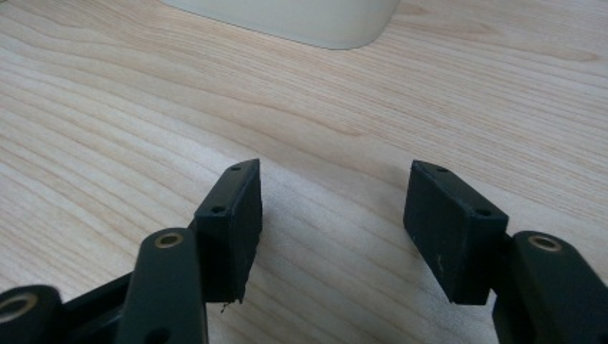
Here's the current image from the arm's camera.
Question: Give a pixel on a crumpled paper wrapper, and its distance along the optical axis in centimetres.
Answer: no crumpled paper wrapper visible

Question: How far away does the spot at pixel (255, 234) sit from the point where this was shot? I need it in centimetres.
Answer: ~9.3 centimetres

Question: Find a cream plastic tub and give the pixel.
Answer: (301, 19)

